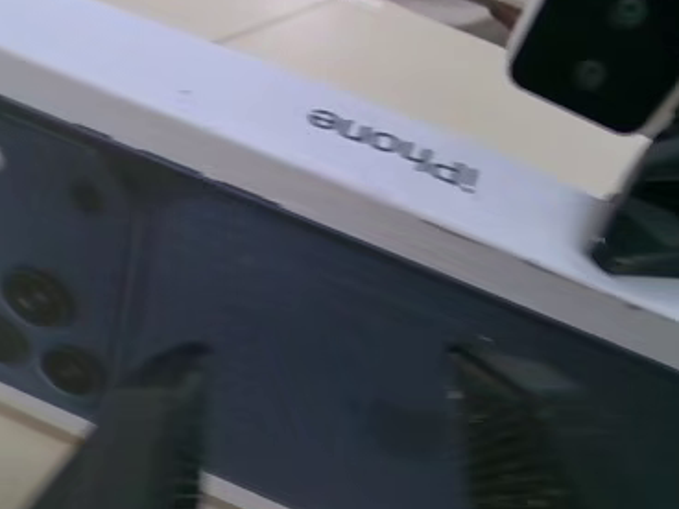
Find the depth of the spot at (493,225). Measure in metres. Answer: 0.12 metres
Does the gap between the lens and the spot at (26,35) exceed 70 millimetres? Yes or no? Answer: yes
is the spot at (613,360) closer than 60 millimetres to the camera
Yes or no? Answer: no
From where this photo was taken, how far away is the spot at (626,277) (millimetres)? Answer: 121 millimetres
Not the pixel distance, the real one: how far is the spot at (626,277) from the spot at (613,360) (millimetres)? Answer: 19 millimetres
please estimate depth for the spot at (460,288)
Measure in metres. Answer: 0.13 metres
